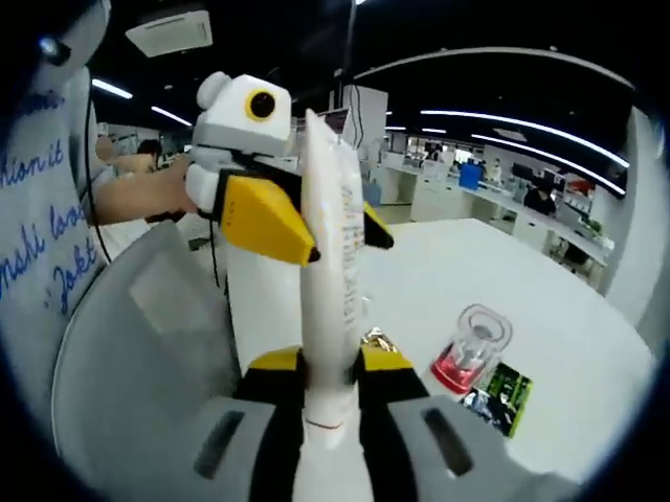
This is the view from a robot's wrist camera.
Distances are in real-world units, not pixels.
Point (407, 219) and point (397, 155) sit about 116cm from each other.
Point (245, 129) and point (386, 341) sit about 31cm from each other.
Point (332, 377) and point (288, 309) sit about 27cm from each other.
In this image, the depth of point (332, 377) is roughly 9cm.
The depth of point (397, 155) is 340cm.
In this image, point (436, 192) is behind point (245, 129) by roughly 244cm.
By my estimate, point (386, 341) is 30cm from the camera.
